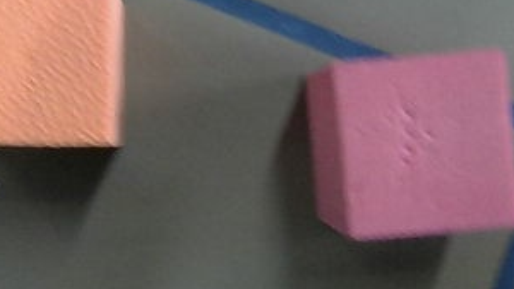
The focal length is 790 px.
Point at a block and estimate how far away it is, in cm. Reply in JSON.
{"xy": [410, 132], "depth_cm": 27.6}
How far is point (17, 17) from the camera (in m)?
0.280
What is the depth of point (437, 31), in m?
0.334
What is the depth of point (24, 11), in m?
0.280
